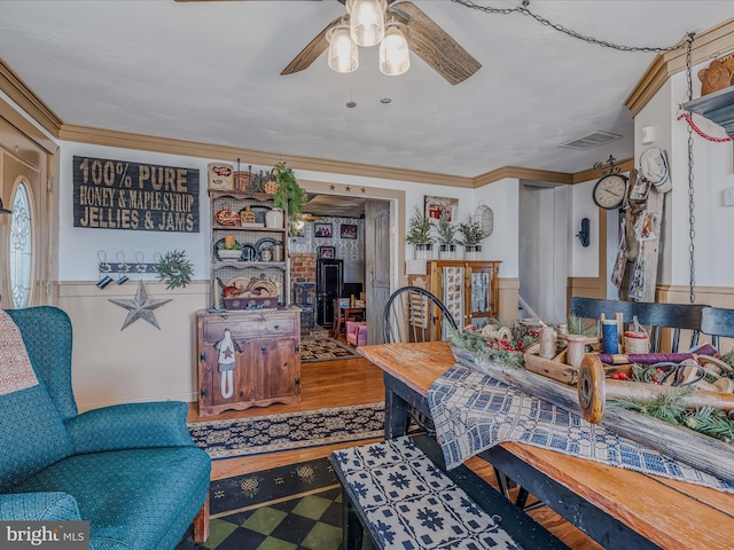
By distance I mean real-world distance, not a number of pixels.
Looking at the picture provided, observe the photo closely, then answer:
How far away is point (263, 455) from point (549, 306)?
4.07m

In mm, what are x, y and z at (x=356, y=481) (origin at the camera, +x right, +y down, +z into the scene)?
(-36, 679, 1232)

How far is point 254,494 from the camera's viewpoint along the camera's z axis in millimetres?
1979

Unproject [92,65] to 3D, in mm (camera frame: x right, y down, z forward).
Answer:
(-1607, -1225, 2197)

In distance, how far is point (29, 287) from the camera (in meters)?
2.70

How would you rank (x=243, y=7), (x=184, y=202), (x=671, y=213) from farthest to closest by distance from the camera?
(x=184, y=202)
(x=671, y=213)
(x=243, y=7)

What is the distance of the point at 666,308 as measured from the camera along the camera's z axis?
5.35ft

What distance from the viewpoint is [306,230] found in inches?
300

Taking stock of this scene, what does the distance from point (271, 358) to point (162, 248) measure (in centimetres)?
142

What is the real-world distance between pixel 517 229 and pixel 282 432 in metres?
3.32

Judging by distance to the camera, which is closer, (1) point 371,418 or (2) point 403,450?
(2) point 403,450

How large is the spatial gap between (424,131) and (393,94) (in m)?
0.73

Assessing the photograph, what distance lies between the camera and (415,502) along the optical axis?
112 centimetres

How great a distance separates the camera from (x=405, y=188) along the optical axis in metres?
4.47

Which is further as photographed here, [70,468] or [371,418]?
[371,418]

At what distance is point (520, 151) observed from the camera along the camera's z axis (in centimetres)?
374

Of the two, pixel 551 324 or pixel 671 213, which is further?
pixel 671 213

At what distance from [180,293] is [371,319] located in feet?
8.23

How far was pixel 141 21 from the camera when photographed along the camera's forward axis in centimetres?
180

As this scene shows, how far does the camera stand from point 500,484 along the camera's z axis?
1765mm

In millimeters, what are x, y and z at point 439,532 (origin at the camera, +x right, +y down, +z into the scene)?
(194, 688, 1003)

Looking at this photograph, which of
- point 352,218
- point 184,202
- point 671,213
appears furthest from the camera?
point 352,218

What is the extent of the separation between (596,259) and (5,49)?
535 cm
